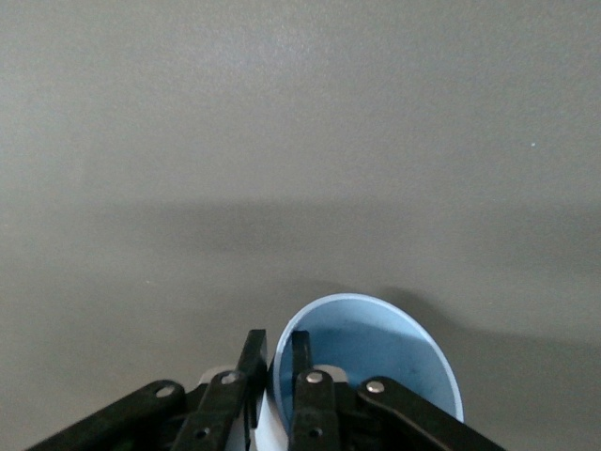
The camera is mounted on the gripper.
Less than 190 millimetres between the lens and the surface at [19, 363]? Return a boolean. False
how far is the surface at [72, 264] from the pale-blue cup located at [375, 348] in real life Roughly 247 millimetres.
the depth at the surface at [0, 143]? Roughly 283 millimetres.
dist the surface at [227, 274] to the surface at [69, 34]? Roughly 184 millimetres.
Given the pale-blue cup located at [375, 348] and the surface at [72, 264], return the one closer to the camera. The pale-blue cup located at [375, 348].
How far does the camera sit from the surface at [227, 274]? Roughly 233 millimetres.
Which is farther away in this picture, the surface at [381, 274] or the surface at [199, 201]? The surface at [199, 201].
Distance from the surface at [19, 363] to the surface at [381, 274]? Roughly 380 millimetres.
